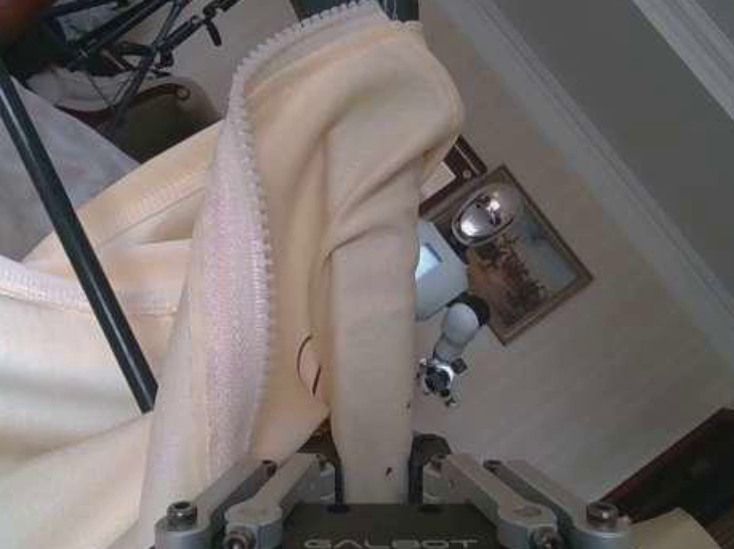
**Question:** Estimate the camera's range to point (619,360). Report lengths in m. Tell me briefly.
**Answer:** 3.42 metres, roughly.

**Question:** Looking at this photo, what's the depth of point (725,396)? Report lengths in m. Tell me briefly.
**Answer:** 3.38 metres from the camera.

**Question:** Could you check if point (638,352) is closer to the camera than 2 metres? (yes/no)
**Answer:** no

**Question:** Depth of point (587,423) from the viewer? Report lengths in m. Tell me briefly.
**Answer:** Around 3.38 metres.

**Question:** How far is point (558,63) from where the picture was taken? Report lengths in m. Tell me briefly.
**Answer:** Its depth is about 3.39 metres.

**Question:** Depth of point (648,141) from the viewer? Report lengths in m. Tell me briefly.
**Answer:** It's 3.17 metres away.

